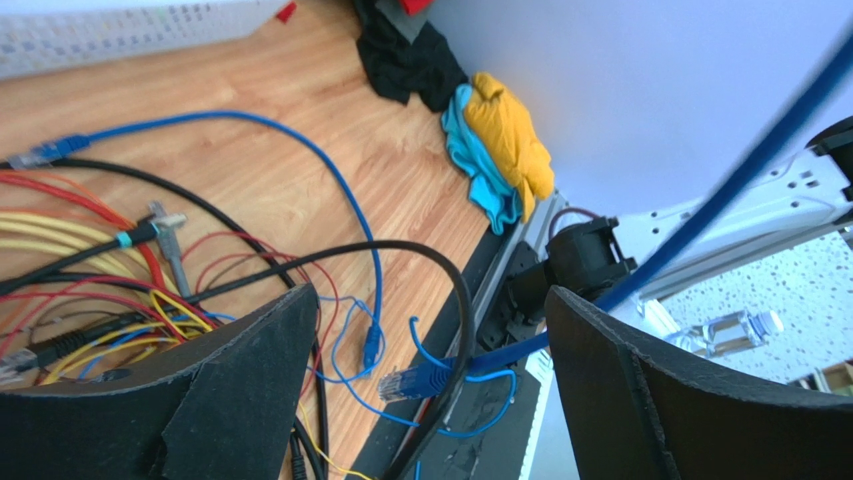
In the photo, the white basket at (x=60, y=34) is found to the left of the gripper.
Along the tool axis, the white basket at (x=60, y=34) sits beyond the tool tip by 19 centimeters.
